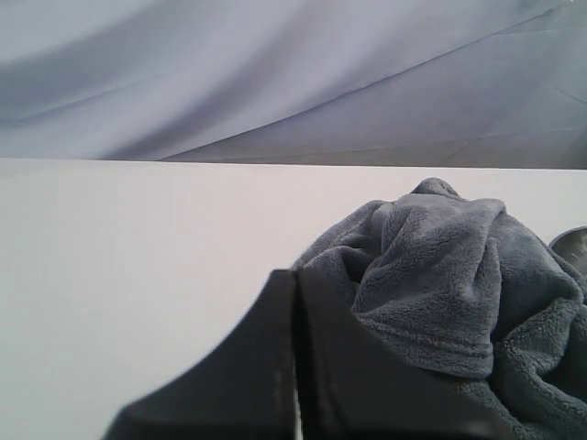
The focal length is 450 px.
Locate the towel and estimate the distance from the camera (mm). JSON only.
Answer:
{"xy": [440, 276], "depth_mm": 302}

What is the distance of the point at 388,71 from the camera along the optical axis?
1.053 m

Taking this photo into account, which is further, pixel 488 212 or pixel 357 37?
pixel 357 37

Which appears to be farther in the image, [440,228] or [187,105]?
[187,105]

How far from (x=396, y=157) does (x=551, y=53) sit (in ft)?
1.362

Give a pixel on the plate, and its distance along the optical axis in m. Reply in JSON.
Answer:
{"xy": [573, 242], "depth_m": 0.486}

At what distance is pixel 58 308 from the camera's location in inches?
15.90

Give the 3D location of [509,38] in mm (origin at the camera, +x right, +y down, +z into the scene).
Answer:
(492, -365, 1030)

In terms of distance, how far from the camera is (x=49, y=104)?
1.076m

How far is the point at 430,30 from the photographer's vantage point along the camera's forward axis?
3.315 feet

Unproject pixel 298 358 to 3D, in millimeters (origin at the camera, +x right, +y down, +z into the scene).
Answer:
(2, 36, 102)

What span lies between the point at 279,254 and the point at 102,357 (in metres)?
0.197

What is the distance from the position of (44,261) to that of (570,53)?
1.141 m

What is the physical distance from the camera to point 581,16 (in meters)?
1.009

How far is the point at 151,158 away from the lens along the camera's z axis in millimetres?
1142

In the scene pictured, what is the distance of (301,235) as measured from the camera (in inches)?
20.32

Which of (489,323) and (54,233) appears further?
(54,233)

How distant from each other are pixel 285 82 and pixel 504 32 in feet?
1.653

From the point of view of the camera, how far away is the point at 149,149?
1129mm
